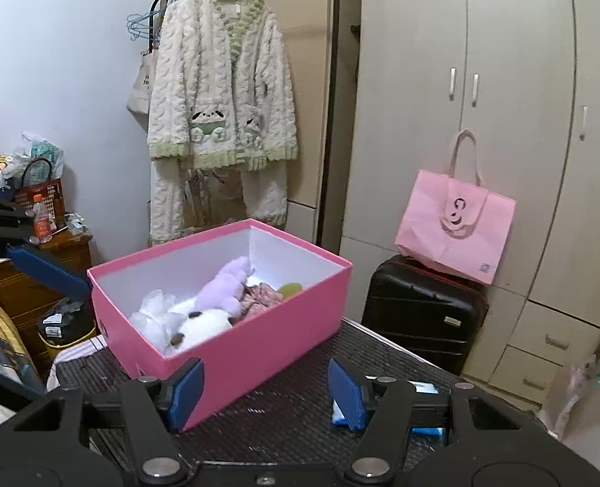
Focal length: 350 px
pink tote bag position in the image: 455,226
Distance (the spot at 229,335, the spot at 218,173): 136.2 cm
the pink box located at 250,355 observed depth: 35.9 cm
